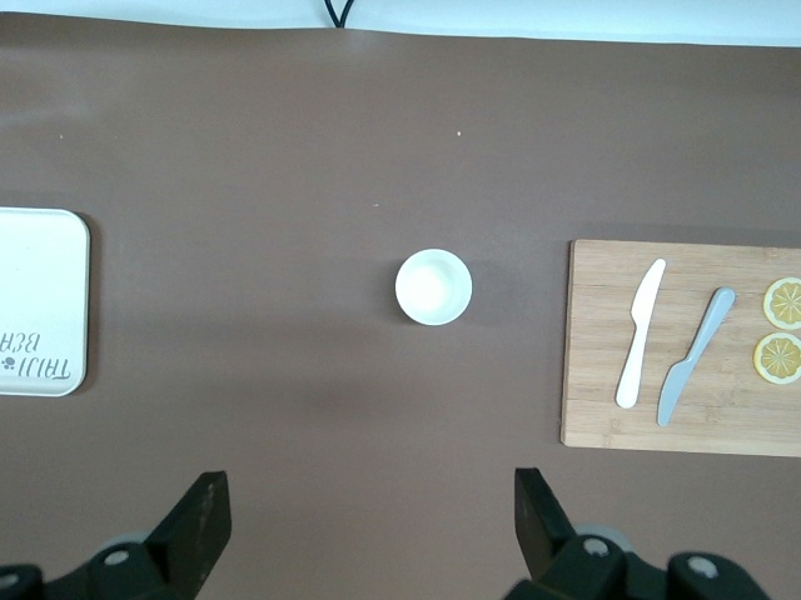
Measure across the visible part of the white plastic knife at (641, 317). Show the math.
Physical size ≈ 16.7 cm
Edge pixels: (622, 407), (653, 263)
Size in pixels = √((653 − 622)² + (407 − 263)²) = 147 px
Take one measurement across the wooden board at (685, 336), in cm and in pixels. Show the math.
Physical size ≈ 23.6 cm
Edge pixels: (680, 451), (690, 245)
Size in pixels = √((690 − 680)² + (451 − 245)²) = 206 px
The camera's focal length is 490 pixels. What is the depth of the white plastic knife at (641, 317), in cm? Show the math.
Distance = focal length × physical size ÷ size in pixels = 490 × 16.7 ÷ 147 = 55.7 cm
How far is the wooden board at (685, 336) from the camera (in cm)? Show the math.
Distance = focal length × physical size ÷ size in pixels = 490 × 23.6 ÷ 206 = 56.1 cm
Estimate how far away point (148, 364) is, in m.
0.572
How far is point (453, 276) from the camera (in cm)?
52.2
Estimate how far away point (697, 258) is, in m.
0.544
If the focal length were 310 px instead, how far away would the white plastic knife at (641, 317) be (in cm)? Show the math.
Distance = focal length × physical size ÷ size in pixels = 310 × 16.7 ÷ 147 = 35.2 cm
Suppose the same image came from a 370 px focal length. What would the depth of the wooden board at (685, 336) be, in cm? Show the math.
Distance = focal length × physical size ÷ size in pixels = 370 × 23.6 ÷ 206 = 42.4 cm
